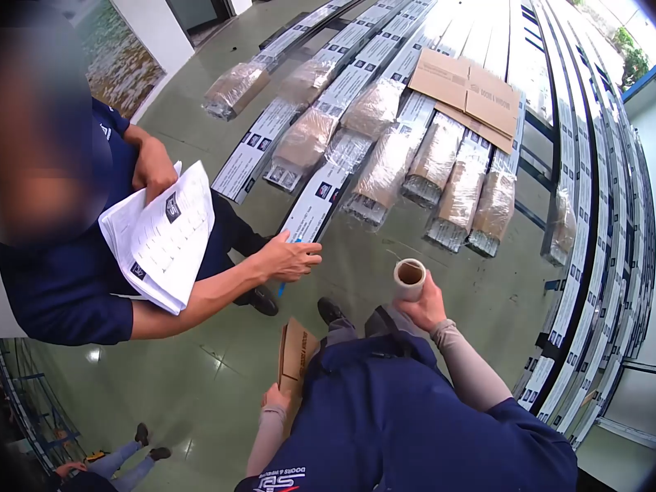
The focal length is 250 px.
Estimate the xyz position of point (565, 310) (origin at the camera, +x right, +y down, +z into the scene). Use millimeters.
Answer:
(844, 231, 568)

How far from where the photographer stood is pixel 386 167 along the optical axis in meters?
0.611

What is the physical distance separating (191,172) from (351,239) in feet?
3.729

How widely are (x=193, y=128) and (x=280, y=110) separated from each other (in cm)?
162.6

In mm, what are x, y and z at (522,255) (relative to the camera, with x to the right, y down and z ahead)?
(1410, 65, 1430)

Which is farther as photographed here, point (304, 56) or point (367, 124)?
point (304, 56)

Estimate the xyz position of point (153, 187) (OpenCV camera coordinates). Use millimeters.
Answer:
(-291, -97, 338)

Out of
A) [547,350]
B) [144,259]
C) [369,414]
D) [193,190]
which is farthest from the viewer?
[547,350]

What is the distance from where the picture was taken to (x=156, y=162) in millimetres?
349

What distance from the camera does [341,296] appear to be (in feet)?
4.956

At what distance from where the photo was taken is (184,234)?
1.417 feet

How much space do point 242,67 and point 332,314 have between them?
1.331 meters

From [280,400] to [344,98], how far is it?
0.908 m

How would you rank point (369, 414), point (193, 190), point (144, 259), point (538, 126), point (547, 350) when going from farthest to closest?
point (538, 126) → point (547, 350) → point (193, 190) → point (144, 259) → point (369, 414)

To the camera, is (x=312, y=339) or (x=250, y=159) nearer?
(x=250, y=159)

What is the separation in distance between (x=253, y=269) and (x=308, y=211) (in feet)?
0.774

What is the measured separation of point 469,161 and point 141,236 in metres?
0.820

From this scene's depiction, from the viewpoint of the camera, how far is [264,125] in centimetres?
69.5

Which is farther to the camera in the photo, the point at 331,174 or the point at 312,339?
the point at 312,339

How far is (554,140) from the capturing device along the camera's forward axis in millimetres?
703

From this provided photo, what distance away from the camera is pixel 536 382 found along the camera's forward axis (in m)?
0.539

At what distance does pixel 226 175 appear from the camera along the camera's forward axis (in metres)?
0.676

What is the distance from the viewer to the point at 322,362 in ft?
1.762
